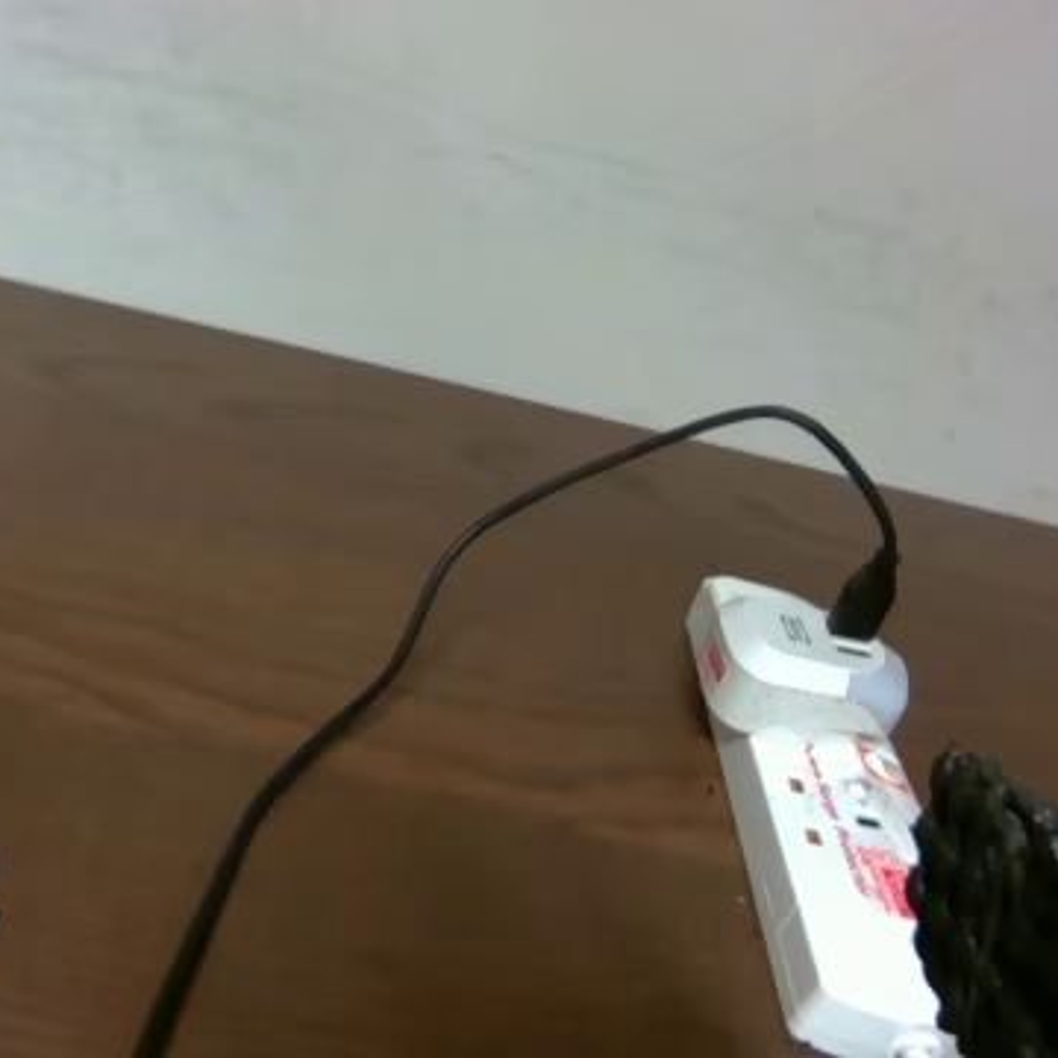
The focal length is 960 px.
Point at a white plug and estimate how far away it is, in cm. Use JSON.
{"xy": [806, 689], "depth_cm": 33.9}
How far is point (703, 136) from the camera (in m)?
0.534
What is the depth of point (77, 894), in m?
0.266
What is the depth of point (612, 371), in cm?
60.6
